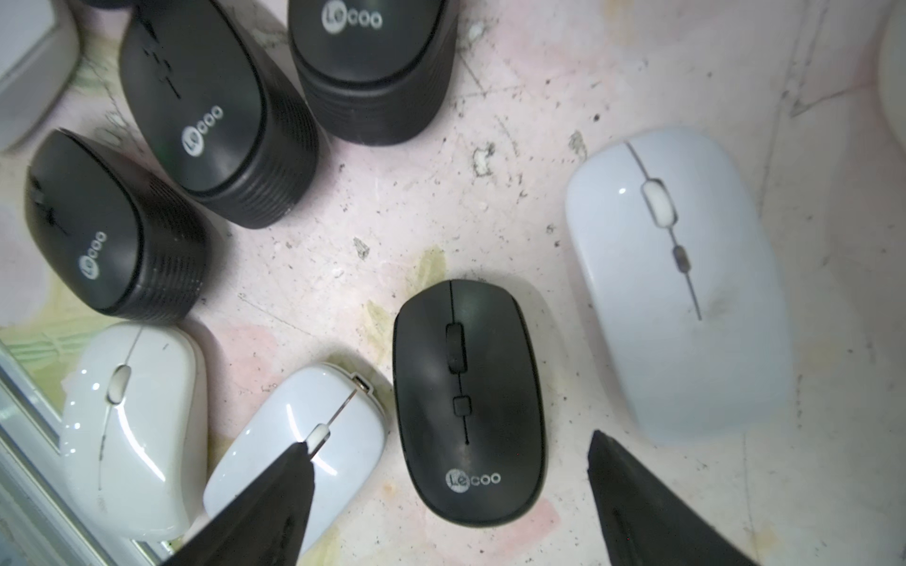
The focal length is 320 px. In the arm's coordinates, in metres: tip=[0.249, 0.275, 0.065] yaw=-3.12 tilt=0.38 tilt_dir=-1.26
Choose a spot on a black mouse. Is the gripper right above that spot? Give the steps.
Black mouse: pixel (470, 409)
Where the gripper would land: (457, 414)
Offset right in the picture ≈ 0.005 m
Offset up in the picture ≈ 0.002 m
Picture right, in the arm's axes = (cos(yaw), sin(yaw)) = (cos(-3.12), sin(-3.12)) = (-1.000, -0.022)
Picture up, in the arm's axes = (-sin(yaw), cos(yaw)) = (0.022, -1.000)
Move = offset right · picture right + offset up · picture up = 0.005 · (-1.000, -0.022) + 0.002 · (0.022, -1.000) = (-0.005, -0.002) m
New position = tip + move = (0.249, 0.275) + (-0.005, -0.002) = (0.244, 0.273) m
Length of the move = √((-0.005)² + (-0.002)²) = 0.005 m
Lined up (within 0.02 m)? 0.005 < 0.02, so yes
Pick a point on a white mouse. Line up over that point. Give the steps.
White mouse: pixel (677, 262)
Where the gripper would land: (457, 414)
Offset right in the picture ≈ 0.072 m
Offset up in the picture ≈ 0.054 m
Picture right, in the arm's axes = (cos(yaw), sin(yaw)) = (cos(-3.12), sin(-3.12)) = (-1.000, -0.022)
Picture up, in the arm's axes = (-sin(yaw), cos(yaw)) = (0.022, -1.000)
Move = offset right · picture right + offset up · picture up = 0.072 · (-1.000, -0.022) + 0.054 · (0.022, -1.000) = (-0.071, -0.056) m
New position = tip + move = (0.249, 0.275) + (-0.071, -0.056) = (0.178, 0.219) m
Length of the move = √((-0.071)² + (-0.056)²) = 0.090 m
Already lined up (within 0.02 m)? 0.090 ≥ 0.02, so no
